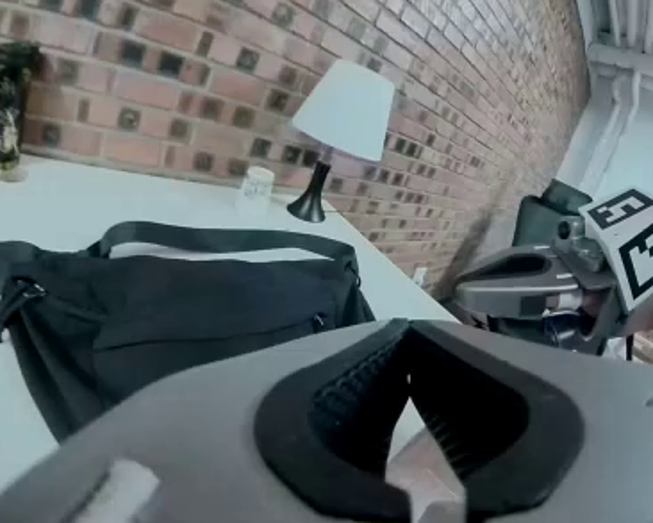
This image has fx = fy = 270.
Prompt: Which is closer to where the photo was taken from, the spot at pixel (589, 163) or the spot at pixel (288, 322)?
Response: spot at pixel (288, 322)

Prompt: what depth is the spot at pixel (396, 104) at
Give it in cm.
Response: 69.8

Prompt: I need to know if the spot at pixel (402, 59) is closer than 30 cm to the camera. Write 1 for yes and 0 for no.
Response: 0

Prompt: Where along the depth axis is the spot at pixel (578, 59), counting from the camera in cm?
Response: 107.2

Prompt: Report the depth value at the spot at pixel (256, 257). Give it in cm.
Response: 45.9

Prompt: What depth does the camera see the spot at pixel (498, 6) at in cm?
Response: 57.3

